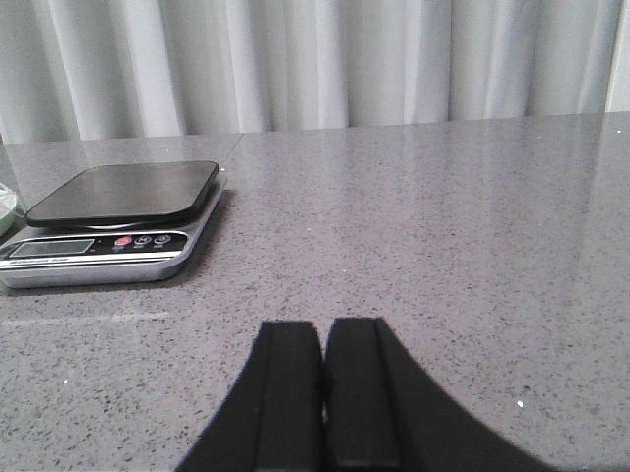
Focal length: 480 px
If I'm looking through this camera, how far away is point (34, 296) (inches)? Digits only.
13.4

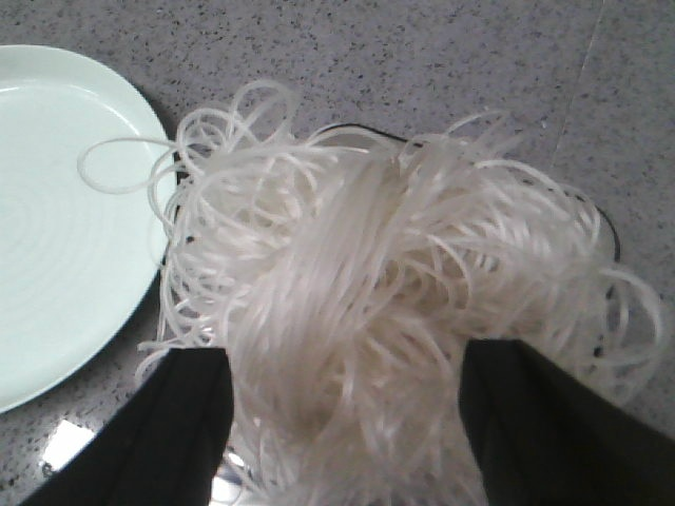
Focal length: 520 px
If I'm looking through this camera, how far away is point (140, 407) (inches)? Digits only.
3.3

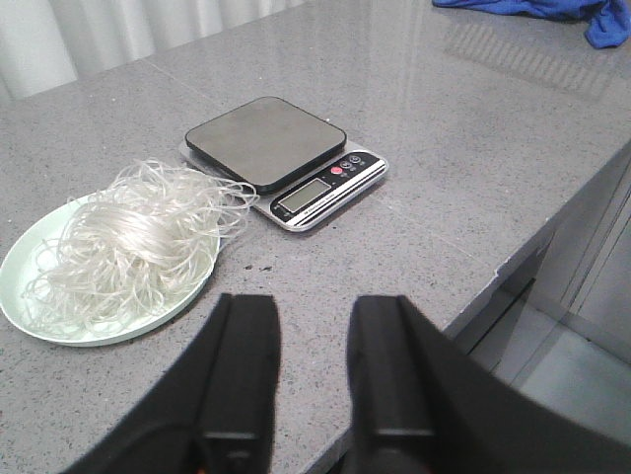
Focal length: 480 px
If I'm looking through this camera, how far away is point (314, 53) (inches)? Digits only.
30.7

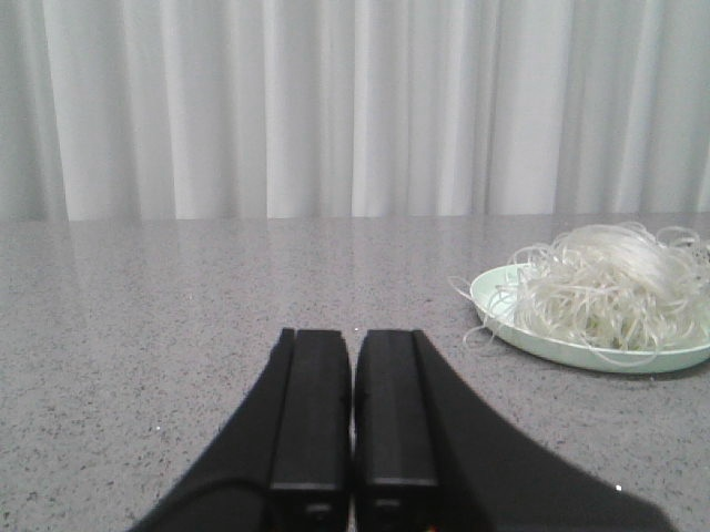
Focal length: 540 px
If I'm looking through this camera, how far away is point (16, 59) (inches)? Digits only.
29.9

